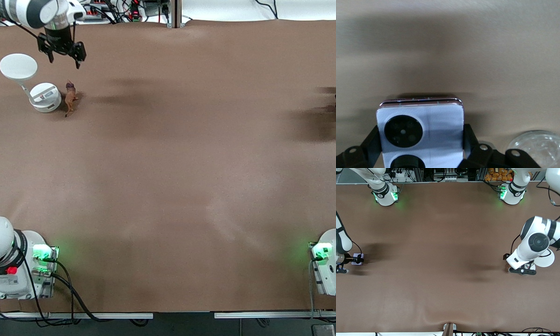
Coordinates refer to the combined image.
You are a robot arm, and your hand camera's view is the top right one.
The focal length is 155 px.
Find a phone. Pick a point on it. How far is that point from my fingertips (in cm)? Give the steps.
Where the fingertips would meet: at (422, 128), depth ≈ 16.4 cm
Phone: at (419, 133), depth ≈ 12.9 cm
Forward = object depth − fingertip depth = 12.9 − 16.4 = -3.5 cm
Right of the fingertips ≈ 0.0 cm
Down from the fingertips ≈ -0.9 cm
Straight-line distance = √(forward² + right² + down²) = √((-3.5)² + 0.0² + (-0.9)²) = 3.6 cm
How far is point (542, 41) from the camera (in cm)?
12.3
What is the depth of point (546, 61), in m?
0.128
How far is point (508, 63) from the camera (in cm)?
13.0
